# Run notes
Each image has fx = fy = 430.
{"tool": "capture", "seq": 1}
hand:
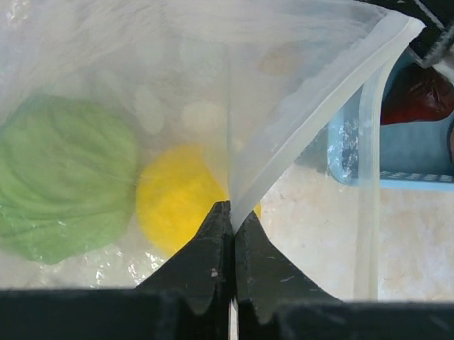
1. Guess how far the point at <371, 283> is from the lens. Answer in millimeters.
roughly 367 mm
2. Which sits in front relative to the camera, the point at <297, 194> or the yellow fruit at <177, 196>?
the yellow fruit at <177, 196>
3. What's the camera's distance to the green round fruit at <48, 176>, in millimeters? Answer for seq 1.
roughly 242 mm
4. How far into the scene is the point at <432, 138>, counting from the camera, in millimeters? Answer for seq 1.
roughly 378 mm
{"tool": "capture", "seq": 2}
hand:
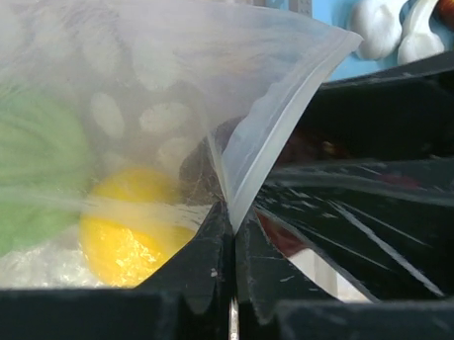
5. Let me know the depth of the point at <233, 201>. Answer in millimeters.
roughly 134 mm
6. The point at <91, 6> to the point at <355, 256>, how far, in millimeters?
roughly 255 mm
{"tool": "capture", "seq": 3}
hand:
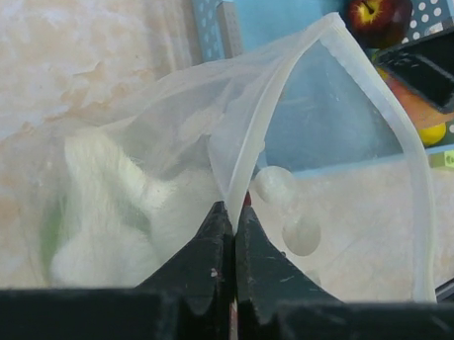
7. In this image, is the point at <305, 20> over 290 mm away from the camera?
yes
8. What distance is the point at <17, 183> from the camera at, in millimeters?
roughly 320 mm
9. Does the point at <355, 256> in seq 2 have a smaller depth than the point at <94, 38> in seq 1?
yes
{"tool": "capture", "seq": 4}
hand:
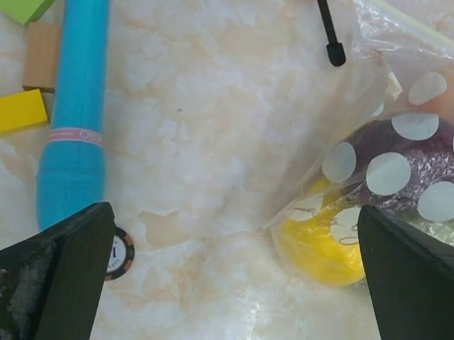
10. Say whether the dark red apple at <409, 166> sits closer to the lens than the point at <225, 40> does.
yes
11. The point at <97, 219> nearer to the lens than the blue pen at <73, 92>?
yes
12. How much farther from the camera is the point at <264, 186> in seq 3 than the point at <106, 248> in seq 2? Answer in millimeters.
47 mm
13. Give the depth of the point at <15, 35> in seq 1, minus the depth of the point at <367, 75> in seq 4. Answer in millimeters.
-124 mm
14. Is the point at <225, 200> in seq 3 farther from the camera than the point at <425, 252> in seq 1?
no
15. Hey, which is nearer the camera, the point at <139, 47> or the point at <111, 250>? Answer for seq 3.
the point at <111, 250>
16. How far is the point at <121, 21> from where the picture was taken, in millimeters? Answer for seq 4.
roughly 348 mm
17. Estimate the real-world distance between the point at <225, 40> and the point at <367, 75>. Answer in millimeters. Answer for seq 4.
roughly 145 mm
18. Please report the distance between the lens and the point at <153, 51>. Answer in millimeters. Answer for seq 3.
roughly 385 mm
